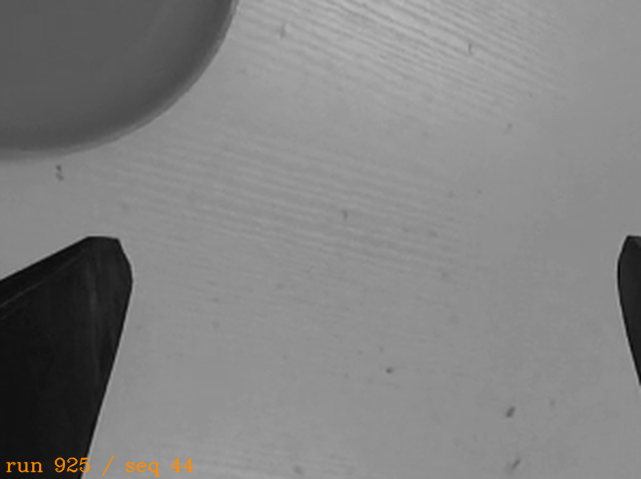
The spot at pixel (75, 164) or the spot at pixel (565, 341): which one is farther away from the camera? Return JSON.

{"result": "spot at pixel (565, 341)"}

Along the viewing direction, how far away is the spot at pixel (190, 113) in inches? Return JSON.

{"result_in": 12.6}

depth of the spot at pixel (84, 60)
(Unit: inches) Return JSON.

{"result_in": 11.8}

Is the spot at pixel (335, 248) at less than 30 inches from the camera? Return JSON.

{"result": true}

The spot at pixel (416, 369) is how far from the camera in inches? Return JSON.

{"result_in": 14.7}

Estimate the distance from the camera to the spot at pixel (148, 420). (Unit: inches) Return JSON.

{"result_in": 13.2}

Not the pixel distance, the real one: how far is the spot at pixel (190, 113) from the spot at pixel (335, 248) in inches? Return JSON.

{"result_in": 3.2}

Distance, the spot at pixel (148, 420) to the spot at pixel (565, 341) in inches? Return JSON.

{"result_in": 7.8}

